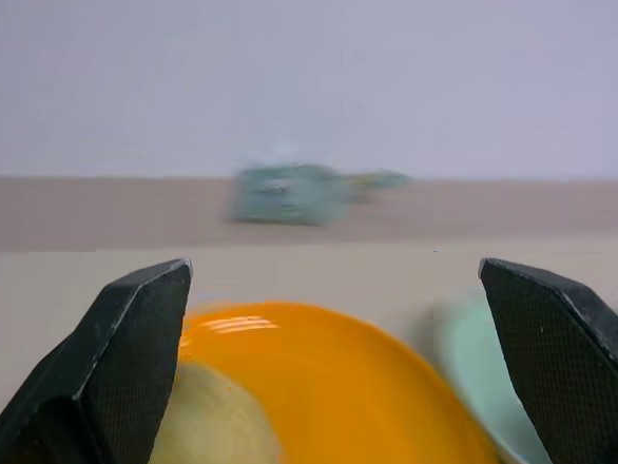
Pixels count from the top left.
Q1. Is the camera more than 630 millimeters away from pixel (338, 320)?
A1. No.

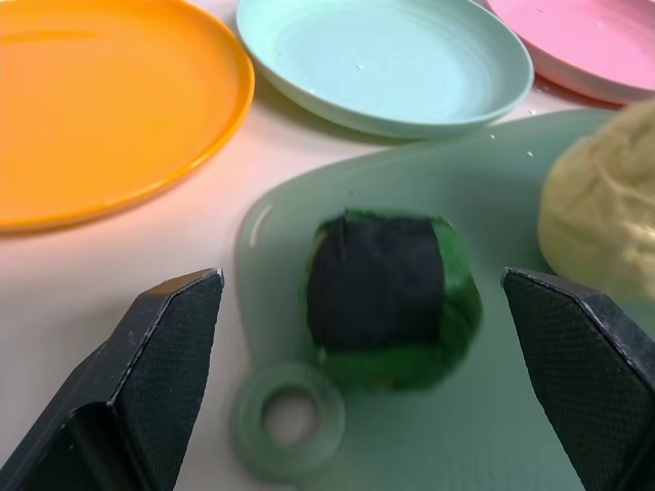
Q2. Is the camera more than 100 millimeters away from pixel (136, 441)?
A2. No.

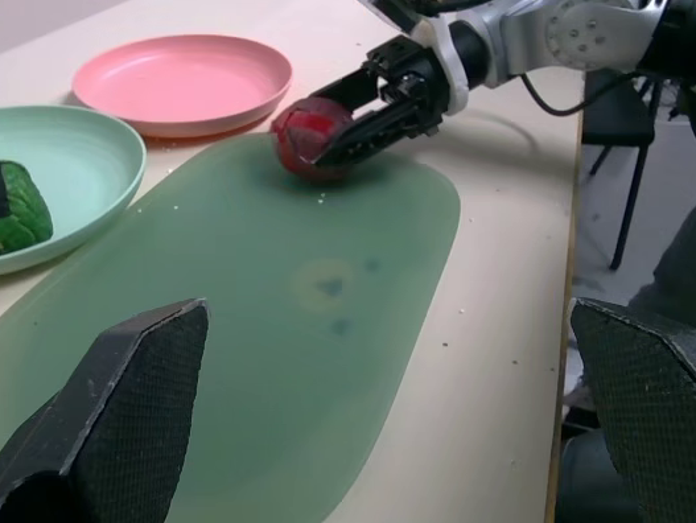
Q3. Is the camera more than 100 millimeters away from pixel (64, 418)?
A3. No.

